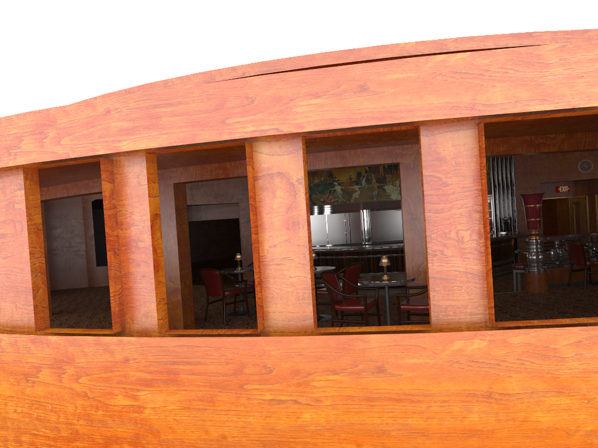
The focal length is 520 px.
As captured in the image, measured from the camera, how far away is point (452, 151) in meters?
3.74

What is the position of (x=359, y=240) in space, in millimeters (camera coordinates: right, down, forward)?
(1857, 290, 15905)

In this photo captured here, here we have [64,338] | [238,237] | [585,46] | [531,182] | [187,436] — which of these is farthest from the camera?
[238,237]

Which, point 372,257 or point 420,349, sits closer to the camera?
point 420,349

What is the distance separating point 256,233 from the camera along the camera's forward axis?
13.0ft

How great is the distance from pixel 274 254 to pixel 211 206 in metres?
12.1

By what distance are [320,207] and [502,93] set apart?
12.2 metres

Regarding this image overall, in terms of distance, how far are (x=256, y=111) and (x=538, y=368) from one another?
265cm

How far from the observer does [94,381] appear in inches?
167

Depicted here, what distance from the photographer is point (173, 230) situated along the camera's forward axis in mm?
7087

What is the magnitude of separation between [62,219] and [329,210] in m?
7.46

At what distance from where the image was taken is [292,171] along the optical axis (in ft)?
12.9

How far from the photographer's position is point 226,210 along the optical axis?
1577cm

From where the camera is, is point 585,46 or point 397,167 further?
point 397,167

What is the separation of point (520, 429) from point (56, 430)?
3.69 metres

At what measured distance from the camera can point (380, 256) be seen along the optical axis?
12.9m

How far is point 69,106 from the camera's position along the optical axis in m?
4.20

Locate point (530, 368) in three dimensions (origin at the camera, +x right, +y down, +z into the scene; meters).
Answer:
(1.57, 0.93, 3.52)

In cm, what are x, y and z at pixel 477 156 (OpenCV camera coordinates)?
(128, -54, 372)

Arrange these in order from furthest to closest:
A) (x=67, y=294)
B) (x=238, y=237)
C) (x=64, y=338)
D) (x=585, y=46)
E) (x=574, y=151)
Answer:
(x=238, y=237) > (x=67, y=294) > (x=574, y=151) > (x=64, y=338) > (x=585, y=46)

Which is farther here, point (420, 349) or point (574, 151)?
point (574, 151)

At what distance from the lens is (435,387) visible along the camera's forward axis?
11.8 feet

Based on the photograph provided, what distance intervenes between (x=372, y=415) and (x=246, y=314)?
466 cm
